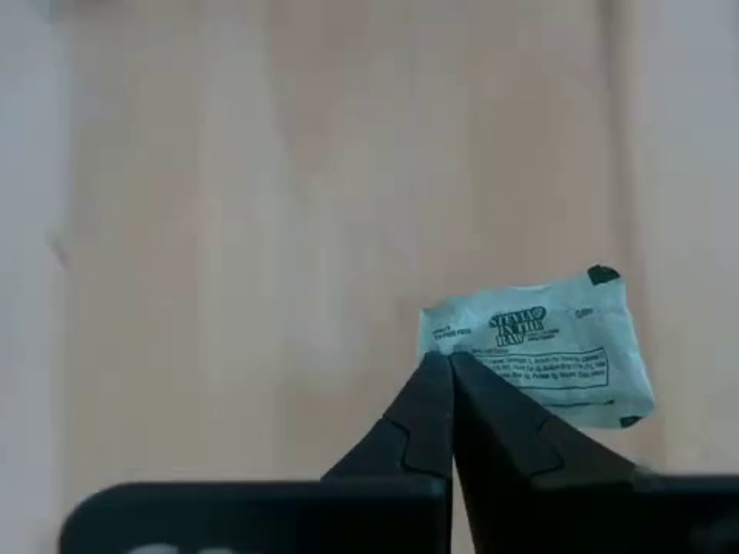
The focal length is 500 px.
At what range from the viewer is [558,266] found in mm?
158

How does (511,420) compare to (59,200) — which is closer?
(511,420)

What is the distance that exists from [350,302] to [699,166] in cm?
12.4

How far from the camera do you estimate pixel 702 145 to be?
0.520ft

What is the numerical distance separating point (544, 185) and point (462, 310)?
0.069m

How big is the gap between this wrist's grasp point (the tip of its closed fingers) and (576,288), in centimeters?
3.5

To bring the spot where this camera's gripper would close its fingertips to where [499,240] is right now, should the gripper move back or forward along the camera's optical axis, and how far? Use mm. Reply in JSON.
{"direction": "forward", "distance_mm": 52}

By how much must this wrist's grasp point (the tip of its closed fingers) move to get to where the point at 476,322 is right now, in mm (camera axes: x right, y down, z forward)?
(9, -10, 6)

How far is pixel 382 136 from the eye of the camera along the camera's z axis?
168 mm

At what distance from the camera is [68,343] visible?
168 mm

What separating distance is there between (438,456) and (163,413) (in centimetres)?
12.7

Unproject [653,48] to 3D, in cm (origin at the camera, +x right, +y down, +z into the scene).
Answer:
(9.7, -7.8, 16.4)

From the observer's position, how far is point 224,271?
16.7 centimetres

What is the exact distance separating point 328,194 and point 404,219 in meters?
0.026

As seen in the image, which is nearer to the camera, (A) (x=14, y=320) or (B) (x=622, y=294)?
(B) (x=622, y=294)

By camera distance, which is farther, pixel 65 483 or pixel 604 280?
pixel 65 483

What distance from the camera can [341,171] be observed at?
16.8 centimetres

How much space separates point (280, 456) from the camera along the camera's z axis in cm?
15.8

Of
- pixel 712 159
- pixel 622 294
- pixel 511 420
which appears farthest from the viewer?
pixel 712 159

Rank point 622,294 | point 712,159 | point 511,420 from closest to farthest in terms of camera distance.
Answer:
point 511,420
point 622,294
point 712,159

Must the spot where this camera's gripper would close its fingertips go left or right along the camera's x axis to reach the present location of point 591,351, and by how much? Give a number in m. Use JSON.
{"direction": "right", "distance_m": 0.033}

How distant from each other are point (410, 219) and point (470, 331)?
0.059 metres

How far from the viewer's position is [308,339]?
16.2 centimetres

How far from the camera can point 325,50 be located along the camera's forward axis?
0.173 m

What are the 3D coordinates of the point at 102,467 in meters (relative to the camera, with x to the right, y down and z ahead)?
(-0.085, 0.061, 0.163)

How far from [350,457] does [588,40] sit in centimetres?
16.5

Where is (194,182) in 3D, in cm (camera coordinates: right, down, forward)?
(-5.8, -3.2, 17.1)
